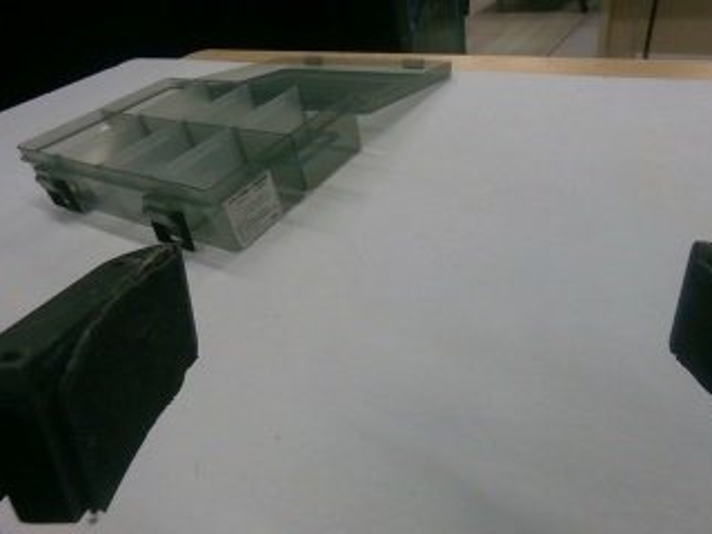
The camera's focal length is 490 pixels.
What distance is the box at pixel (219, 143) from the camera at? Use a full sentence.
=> The box at pixel (219, 143) sits 297 millimeters from the camera.
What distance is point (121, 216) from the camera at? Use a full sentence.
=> Point (121, 216) sits 321 millimeters from the camera.
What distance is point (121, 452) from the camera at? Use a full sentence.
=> Point (121, 452) sits 70 millimeters from the camera.
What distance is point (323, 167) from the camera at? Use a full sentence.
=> Point (323, 167) sits 307 millimeters from the camera.
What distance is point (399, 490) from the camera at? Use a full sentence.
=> Point (399, 490) sits 149 millimeters from the camera.
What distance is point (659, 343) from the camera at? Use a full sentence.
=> Point (659, 343) sits 166 millimeters from the camera.
